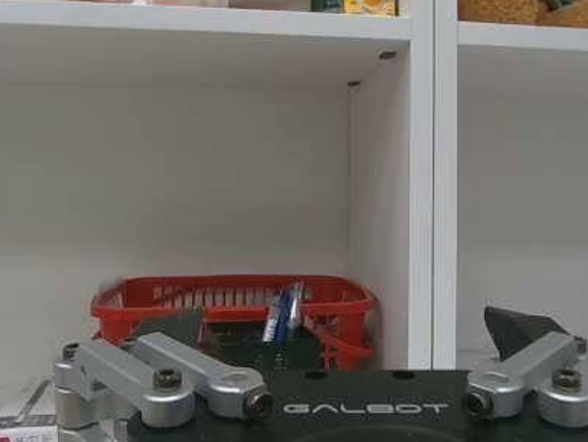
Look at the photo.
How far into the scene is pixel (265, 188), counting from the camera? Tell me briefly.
The depth is 67.6 cm.
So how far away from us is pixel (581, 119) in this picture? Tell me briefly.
Somewhere near 71.2 cm.
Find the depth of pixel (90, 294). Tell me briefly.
Its depth is about 66.2 cm.
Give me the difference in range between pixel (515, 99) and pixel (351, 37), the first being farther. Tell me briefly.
Around 26.1 cm deeper.
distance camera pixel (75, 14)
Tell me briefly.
Maybe 41.5 cm.
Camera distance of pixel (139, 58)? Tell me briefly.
Close to 52.0 cm.
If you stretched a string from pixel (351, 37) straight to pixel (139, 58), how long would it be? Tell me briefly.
Close to 19.6 cm.
